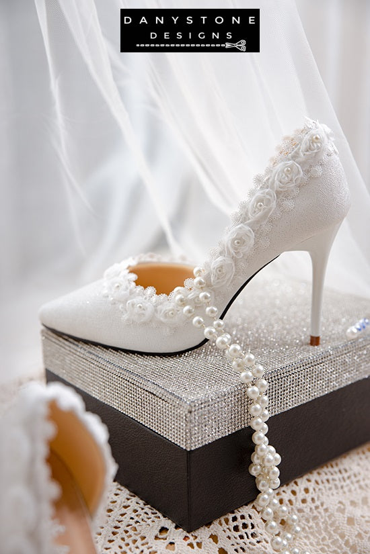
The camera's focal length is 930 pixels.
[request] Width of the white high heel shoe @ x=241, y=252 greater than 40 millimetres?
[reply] yes
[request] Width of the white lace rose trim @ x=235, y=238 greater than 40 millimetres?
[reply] no
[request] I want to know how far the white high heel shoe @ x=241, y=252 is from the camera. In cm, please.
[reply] 61.7 centimetres
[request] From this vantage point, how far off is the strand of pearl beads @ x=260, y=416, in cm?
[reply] 60.3 centimetres
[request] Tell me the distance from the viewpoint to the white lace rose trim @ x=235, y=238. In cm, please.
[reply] 61.5 centimetres
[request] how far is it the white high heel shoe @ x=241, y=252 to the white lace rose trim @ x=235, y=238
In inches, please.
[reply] 0.4 inches
